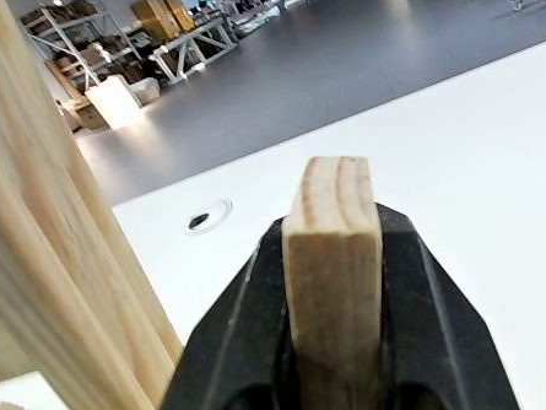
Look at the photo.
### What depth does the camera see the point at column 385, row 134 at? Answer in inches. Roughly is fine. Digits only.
16

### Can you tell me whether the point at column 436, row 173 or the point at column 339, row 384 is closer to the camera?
point at column 339, row 384

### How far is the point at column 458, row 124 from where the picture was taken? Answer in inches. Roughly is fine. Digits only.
14

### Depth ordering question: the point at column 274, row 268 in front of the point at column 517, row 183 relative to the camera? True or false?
true

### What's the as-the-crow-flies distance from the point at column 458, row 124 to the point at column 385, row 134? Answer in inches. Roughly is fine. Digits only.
3

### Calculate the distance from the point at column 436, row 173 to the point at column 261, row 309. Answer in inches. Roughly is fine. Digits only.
11

